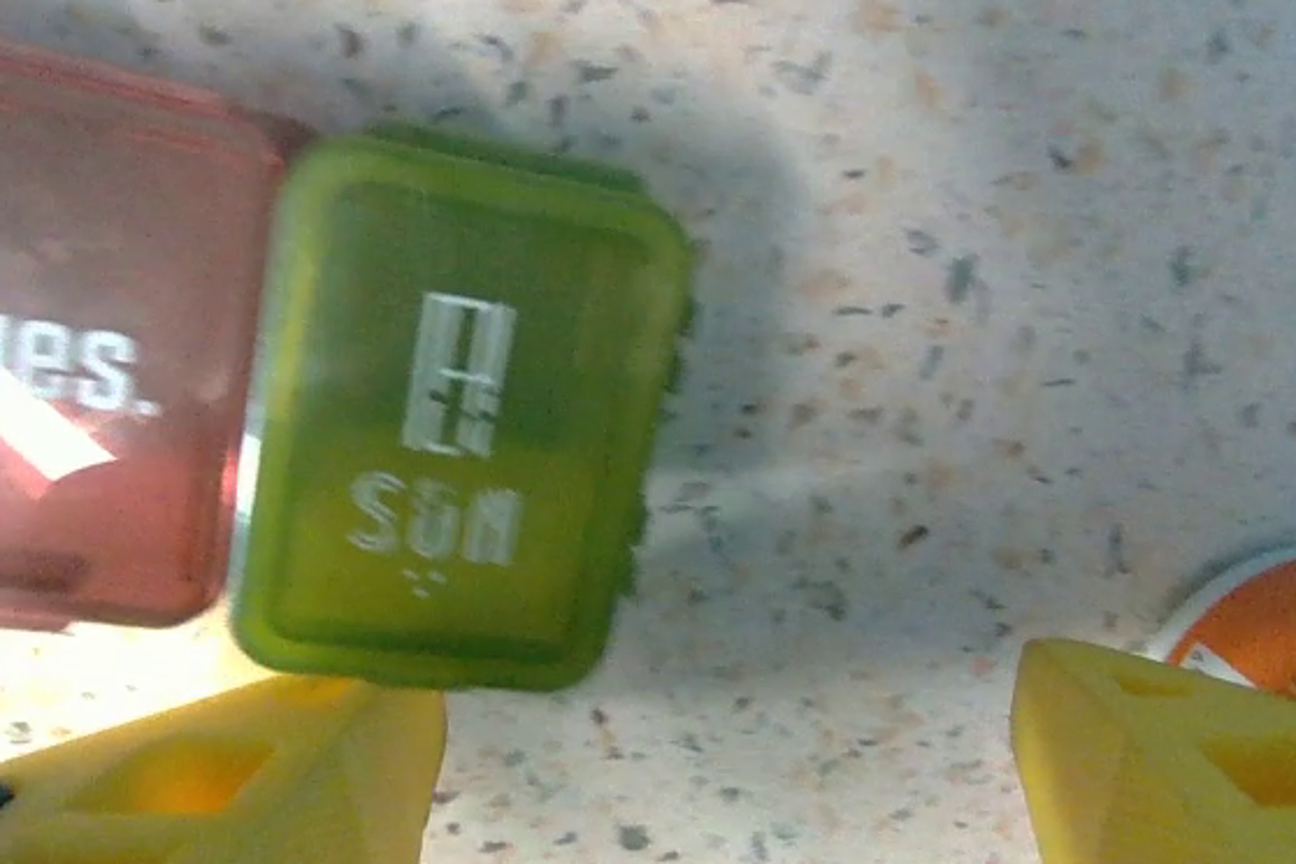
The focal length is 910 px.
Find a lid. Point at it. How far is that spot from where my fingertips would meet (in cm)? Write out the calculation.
Where the fingertips would meet: at (727, 686), depth: about 9.3 cm
Lid: at (474, 298), depth: about 6.3 cm
Ahead = object depth - fingertip depth = 6.3 - 9.3 = -3.0 cm
Right of the fingertips: about -1.8 cm
Down from the fingertips: about -3.8 cm
Straight-line distance = sqrt(ahead^2 + right^2 + down^2) = sqrt((-3.0)^2 + (-1.8)^2 + (-3.8)^2) = 5.2 cm
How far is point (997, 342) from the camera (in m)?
0.10
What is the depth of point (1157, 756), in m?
0.07
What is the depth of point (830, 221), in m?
0.09
